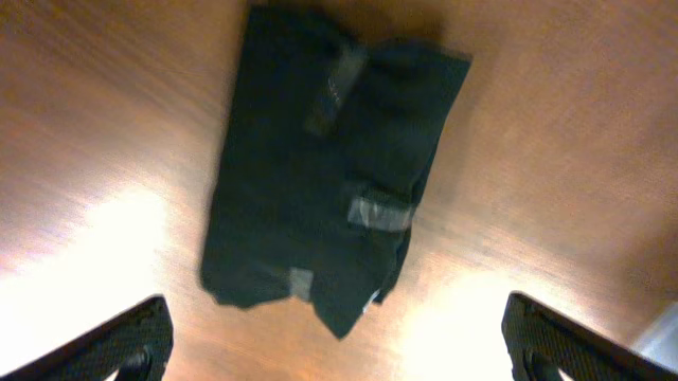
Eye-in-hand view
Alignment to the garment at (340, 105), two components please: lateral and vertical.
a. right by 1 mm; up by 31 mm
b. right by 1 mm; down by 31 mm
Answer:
a.
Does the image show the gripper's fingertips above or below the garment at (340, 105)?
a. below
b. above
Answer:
a.
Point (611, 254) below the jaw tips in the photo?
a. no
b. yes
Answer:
a.
